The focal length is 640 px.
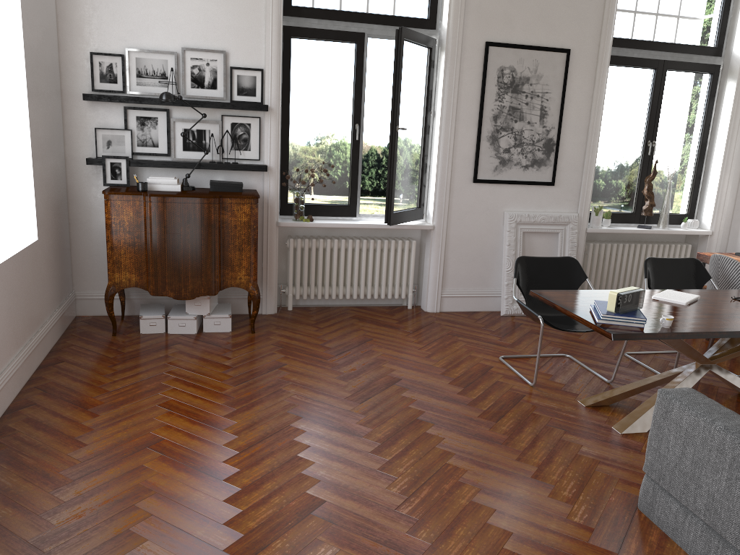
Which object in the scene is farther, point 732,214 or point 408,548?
point 732,214

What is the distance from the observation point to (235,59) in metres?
5.62

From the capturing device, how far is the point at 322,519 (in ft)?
9.83

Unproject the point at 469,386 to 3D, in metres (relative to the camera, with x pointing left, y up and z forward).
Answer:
(-0.73, -0.70, 4.69)

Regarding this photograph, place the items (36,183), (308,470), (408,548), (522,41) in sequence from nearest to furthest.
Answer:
(408,548) → (308,470) → (36,183) → (522,41)

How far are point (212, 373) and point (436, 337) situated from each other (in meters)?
2.08

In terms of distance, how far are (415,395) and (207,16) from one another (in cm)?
367

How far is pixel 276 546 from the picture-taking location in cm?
278

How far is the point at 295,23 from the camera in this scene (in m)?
5.91

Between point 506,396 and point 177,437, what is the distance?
225cm

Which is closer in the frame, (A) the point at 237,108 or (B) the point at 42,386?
(B) the point at 42,386

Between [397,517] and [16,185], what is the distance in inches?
140

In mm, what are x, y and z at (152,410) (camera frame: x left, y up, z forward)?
(1367, -749, 4020)

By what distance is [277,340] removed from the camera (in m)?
5.47

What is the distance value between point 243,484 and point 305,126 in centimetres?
388

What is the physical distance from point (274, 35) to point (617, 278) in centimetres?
445

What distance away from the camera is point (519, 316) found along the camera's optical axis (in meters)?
6.62

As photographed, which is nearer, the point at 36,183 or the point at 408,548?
the point at 408,548

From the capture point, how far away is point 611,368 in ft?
17.2

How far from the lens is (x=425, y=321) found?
628cm

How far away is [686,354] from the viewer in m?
4.22

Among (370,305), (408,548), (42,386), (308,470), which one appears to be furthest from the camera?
(370,305)

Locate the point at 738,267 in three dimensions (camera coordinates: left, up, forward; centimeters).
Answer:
(-315, 20, 548)
